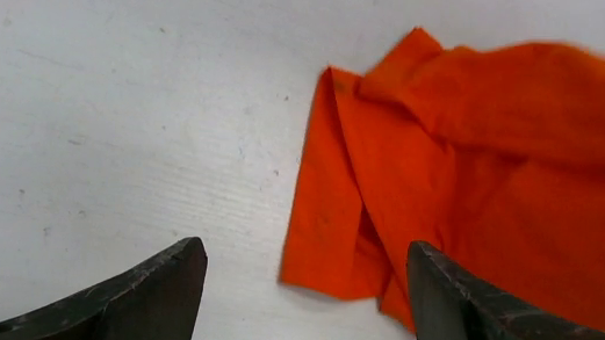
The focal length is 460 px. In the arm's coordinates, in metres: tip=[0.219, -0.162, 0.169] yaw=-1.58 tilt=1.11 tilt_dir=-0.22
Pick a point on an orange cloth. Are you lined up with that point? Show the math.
Orange cloth: pixel (539, 160)
Going straight down, the gripper lands at: (216, 266)
Error right in the picture ≈ 0.210 m
Error up in the picture ≈ 0.075 m
Picture right, in the arm's axes = (cos(yaw), sin(yaw)) = (cos(-1.58), sin(-1.58)) = (-0.009, -1.000)
Picture up, in the arm's axes = (-sin(yaw), cos(yaw)) = (1.000, -0.009)
Move = error right · picture right + error up · picture up = 0.210 · (-0.009, -1.000) + 0.075 · (1.000, -0.009) = (0.073, -0.211) m
Goal = tip + move = (0.219, -0.162) + (0.073, -0.211) = (0.292, -0.373) m
Length of the move = √(0.073² + (-0.211)²) = 0.223 m
Lined up (within 0.02 m)? 0.223 ≥ 0.02, so no
